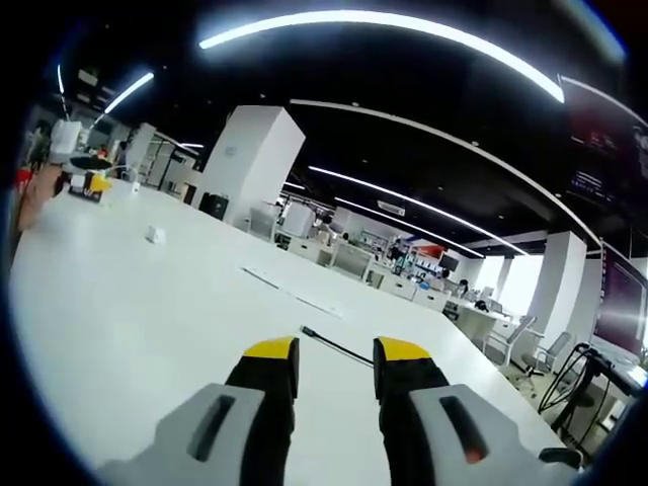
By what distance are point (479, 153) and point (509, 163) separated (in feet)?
1.873

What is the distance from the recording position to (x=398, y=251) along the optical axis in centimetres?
458.2

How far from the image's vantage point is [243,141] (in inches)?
114.08

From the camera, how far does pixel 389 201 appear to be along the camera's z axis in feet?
15.106

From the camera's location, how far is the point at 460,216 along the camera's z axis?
14.933 ft

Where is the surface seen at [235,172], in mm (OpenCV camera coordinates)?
(-1532, -1131, 2874)

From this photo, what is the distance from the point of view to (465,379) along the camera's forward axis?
12.23 inches

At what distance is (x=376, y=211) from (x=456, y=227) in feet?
6.644

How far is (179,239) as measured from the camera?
0.512 metres

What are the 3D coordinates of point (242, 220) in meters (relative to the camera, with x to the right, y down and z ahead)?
(-1.443, -0.408, 3.076)

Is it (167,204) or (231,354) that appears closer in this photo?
(231,354)

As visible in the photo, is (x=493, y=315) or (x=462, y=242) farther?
(x=462, y=242)

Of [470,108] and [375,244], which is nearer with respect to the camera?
[470,108]

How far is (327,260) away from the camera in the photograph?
2698 mm

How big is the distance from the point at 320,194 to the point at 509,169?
403.0 centimetres

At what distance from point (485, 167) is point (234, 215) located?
392.3 cm

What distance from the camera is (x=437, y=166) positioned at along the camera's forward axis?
3.216 m
